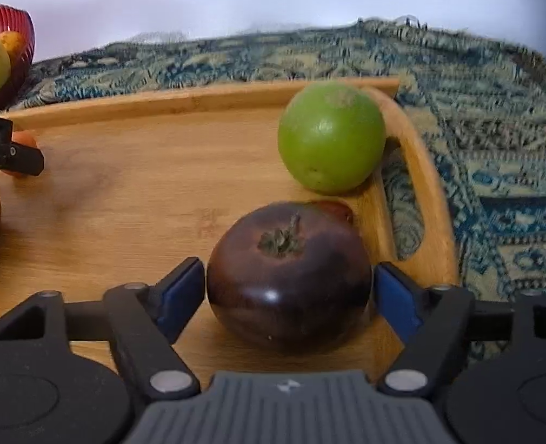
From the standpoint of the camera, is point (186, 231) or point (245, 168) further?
point (245, 168)

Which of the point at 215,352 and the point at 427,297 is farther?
the point at 215,352

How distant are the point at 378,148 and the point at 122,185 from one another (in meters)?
0.16

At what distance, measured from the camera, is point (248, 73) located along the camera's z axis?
37.0cm

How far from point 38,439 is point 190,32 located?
610 millimetres

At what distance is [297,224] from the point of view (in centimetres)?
13.5

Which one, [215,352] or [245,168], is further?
[245,168]

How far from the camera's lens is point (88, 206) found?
23.9 cm

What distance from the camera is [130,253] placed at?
0.689ft

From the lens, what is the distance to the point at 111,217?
23.0 cm

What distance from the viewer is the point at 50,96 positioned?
391 mm

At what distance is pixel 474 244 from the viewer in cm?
19.7

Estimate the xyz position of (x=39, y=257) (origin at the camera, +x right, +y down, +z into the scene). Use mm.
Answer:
(-139, 25, 213)

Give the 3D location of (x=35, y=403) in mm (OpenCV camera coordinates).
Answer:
(-37, 29, 50)

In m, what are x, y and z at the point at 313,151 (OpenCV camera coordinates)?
(0.020, -0.035, 0.197)

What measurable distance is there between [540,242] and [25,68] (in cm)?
55.7

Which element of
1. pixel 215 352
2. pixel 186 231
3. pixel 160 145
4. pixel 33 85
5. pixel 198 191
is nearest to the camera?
pixel 215 352

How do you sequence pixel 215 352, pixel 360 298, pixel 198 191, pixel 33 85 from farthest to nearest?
pixel 33 85 > pixel 198 191 > pixel 215 352 > pixel 360 298

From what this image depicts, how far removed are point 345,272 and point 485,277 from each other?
3.83 inches

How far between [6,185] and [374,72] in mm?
336

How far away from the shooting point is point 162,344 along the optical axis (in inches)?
2.87

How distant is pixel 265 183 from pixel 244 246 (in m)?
0.11

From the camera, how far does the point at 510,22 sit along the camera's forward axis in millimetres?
482
